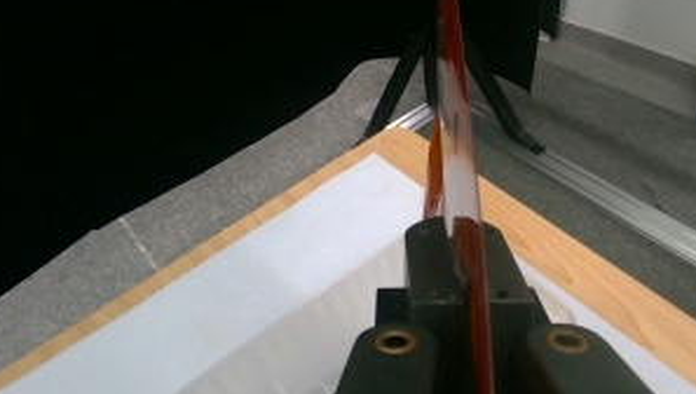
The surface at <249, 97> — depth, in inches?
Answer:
about 52.8 inches
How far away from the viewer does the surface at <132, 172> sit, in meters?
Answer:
about 1.265 meters
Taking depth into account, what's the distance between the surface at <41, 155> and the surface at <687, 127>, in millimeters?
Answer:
about 1620 millimeters
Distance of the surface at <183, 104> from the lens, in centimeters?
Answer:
about 124.0 centimeters
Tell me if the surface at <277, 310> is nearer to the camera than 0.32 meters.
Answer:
no
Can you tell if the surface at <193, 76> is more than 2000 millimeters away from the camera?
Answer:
no
